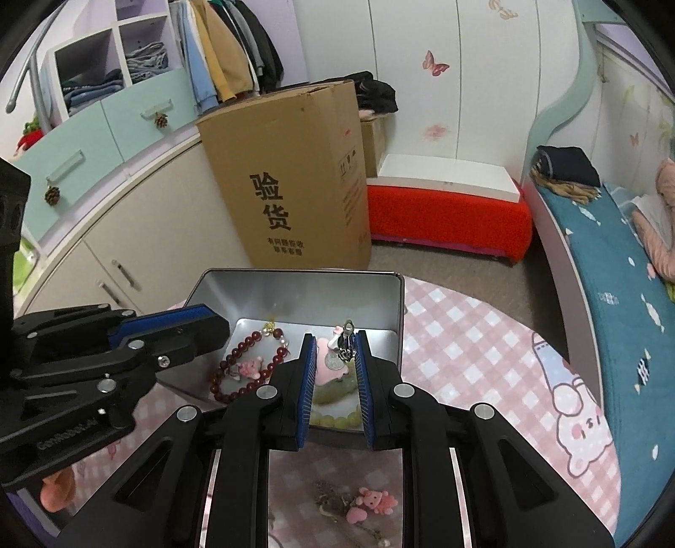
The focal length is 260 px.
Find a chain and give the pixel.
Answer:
(371, 501)

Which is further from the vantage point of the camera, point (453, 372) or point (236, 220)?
point (236, 220)

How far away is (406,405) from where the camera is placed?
0.234 ft

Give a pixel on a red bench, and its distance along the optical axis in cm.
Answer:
(446, 215), 103.1 cm

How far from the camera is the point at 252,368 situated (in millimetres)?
191

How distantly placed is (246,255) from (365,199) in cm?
56.6

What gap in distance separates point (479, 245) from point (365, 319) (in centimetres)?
111.7

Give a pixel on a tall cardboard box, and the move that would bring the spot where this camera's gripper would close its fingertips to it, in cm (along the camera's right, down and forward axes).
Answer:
[291,181], offset (-12.4, -33.3, 60.3)

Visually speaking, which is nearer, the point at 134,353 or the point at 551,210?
the point at 134,353

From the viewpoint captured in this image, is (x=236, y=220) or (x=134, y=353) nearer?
(x=134, y=353)

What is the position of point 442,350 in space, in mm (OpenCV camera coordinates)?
(84, 54, 183)

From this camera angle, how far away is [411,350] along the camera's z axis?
188 millimetres

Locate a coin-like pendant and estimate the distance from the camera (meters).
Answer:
(335, 360), 0.127 meters

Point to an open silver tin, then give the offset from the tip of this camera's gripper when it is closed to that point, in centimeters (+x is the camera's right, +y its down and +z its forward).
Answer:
(295,282), offset (-2.7, -3.5, 4.6)

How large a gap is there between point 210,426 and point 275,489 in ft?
0.367

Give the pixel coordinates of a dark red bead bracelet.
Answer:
[236, 371]

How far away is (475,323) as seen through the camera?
0.630ft

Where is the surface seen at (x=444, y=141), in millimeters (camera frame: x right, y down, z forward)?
(566, -712, 1106)

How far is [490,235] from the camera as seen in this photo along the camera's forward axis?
1018 mm

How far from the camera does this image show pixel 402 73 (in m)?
0.913

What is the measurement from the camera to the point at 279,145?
64.4 centimetres

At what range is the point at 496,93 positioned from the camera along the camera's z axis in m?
0.804

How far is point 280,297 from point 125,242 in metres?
0.664
